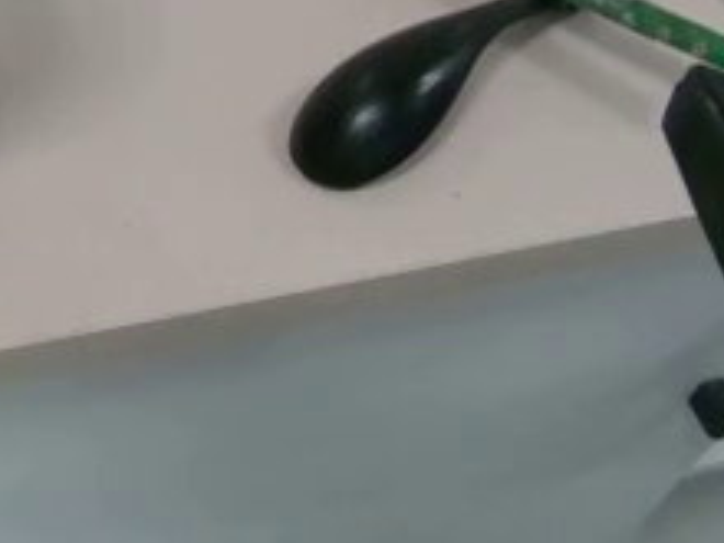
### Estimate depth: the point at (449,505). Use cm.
Maybe 54.2 centimeters.

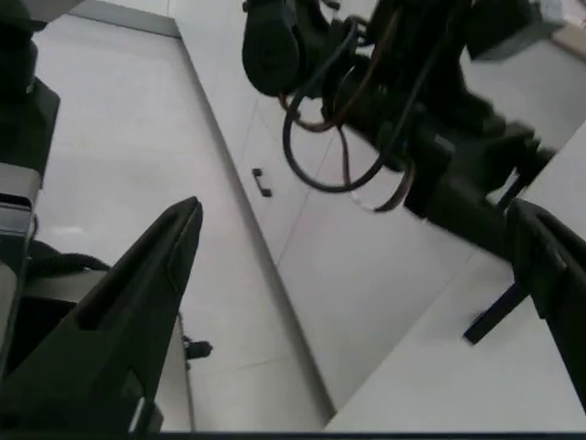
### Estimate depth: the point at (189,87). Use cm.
Maybe 169.3 centimeters.

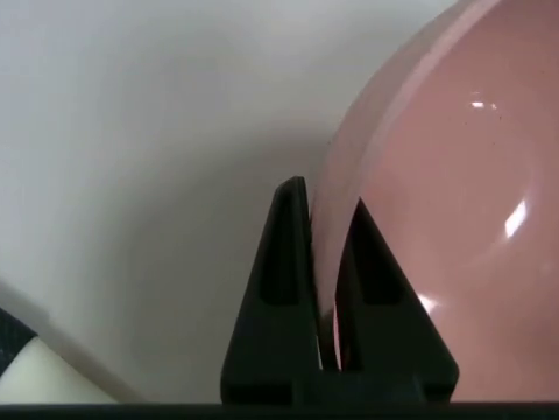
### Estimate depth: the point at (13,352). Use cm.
Maybe 12.5 centimeters.

